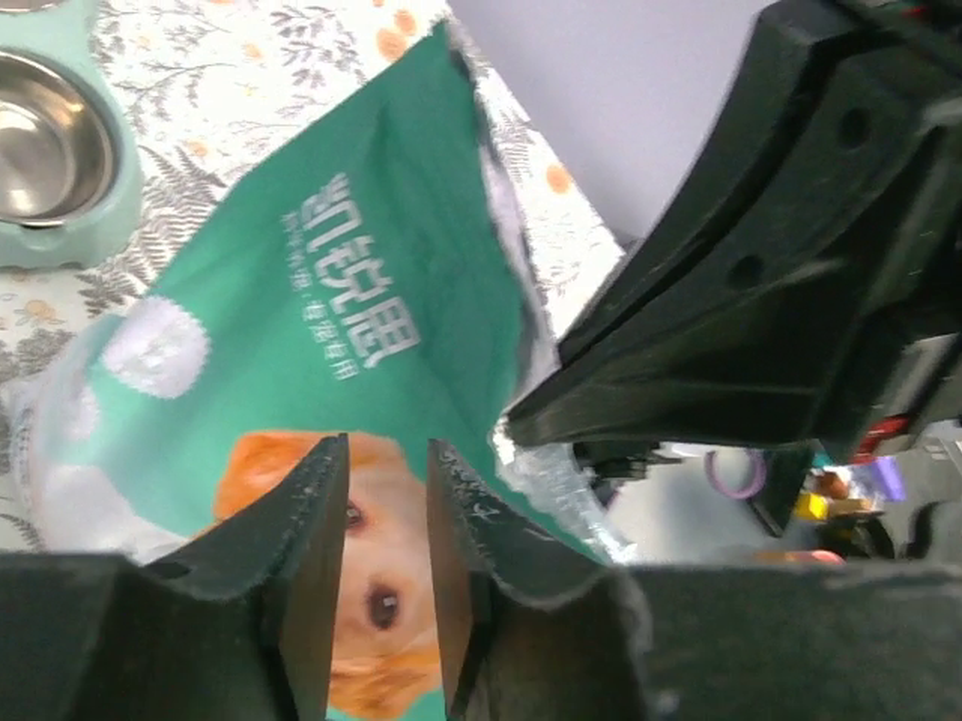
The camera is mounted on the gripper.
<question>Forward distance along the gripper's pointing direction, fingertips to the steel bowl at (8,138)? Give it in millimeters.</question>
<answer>312 mm</answer>
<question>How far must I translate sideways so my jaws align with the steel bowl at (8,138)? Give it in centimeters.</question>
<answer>25.8 cm left</answer>
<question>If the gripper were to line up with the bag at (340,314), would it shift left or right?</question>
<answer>left</answer>
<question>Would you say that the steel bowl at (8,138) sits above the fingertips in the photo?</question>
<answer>yes</answer>
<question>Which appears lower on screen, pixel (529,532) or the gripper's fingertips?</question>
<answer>pixel (529,532)</answer>
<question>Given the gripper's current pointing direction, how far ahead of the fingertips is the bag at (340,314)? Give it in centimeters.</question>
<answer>5.7 cm</answer>
